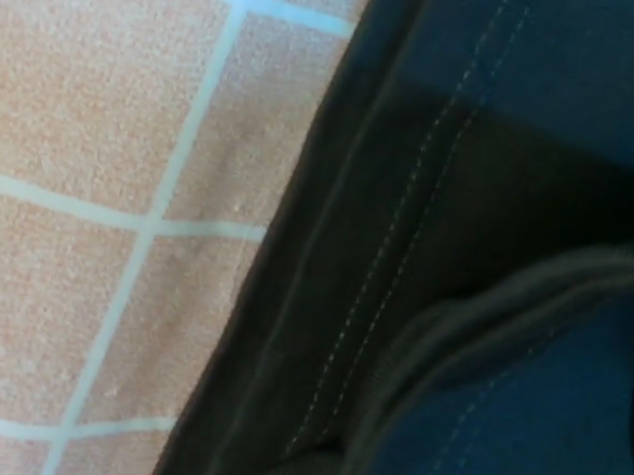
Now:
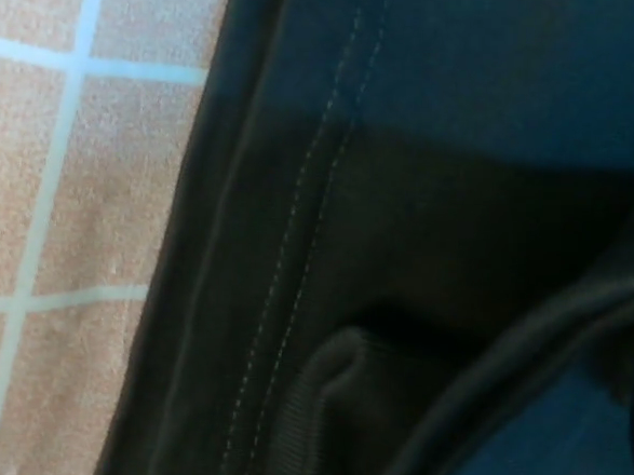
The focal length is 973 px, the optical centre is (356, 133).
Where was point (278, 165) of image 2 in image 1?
[407, 127]
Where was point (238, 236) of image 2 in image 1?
[358, 192]
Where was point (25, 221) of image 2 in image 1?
[164, 147]
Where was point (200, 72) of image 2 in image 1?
[348, 25]
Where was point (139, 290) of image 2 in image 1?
[257, 232]
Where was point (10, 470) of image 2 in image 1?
[111, 388]
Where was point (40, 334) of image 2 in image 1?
[163, 258]
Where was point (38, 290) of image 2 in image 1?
[169, 215]
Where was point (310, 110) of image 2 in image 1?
[447, 77]
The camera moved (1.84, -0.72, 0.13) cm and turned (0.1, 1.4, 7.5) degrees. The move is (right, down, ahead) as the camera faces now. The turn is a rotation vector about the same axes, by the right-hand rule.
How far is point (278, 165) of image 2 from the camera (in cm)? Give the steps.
Match in image 1: (407, 127)
Lens distortion: small
With the camera's turn undone = (407, 127) rotated by (-0.1, -1.4, -7.5) degrees = (382, 124)
Parallax in x = 382 - 278 = 104 px
Pixels from centre = 382 - 356 = 26 px
Depth = (focal length * move right - pixels from centre * move ahead) / parallax = (973 * 1.84 - 26 * 0.13) / 104 = (1790.32 - 3.38) / 104 = 1786.94 / 104 = 17.2 cm
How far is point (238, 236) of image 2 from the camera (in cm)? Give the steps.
Match in image 1: (358, 192)
Lens distortion: small
With the camera's turn undone = (358, 192) rotated by (-0.1, -1.4, -7.5) degrees = (342, 194)
Parallax in x = 342 - 238 = 104 px
Pixels from centre = 342 - 356 = -14 px
Depth = (focal length * move right - pixels from centre * move ahead) / parallax = (973 * 1.84 - (-14) * 0.13) / 104 = (1790.32 - (-1.82)) / 104 = 1792.14 / 104 = 17.2 cm
